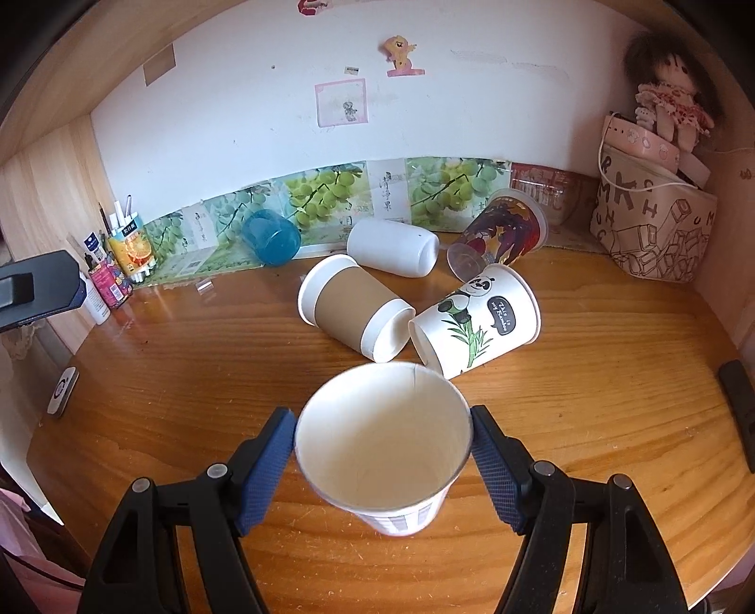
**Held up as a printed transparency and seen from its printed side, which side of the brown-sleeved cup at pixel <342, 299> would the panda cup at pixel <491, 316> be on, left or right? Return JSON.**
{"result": "right"}

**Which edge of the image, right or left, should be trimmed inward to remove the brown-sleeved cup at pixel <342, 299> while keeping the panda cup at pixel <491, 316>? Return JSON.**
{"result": "left"}

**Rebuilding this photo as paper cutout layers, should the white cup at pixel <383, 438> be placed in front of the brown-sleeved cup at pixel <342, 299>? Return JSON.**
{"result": "yes"}

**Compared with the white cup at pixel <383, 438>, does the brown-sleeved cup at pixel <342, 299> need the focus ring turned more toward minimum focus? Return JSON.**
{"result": "no"}

